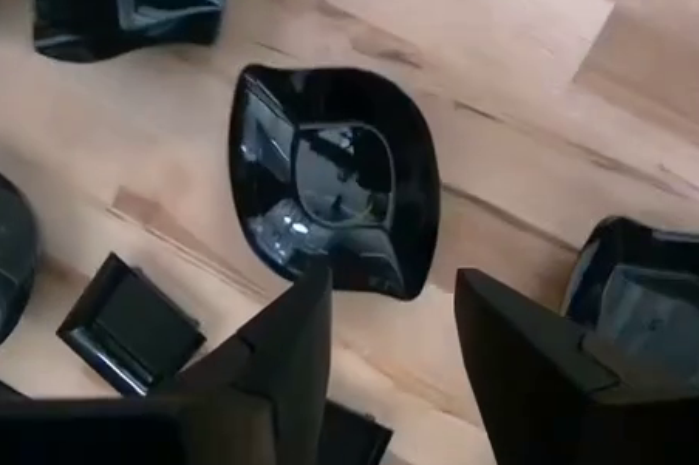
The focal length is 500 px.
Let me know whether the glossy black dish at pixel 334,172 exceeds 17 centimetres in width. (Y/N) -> N
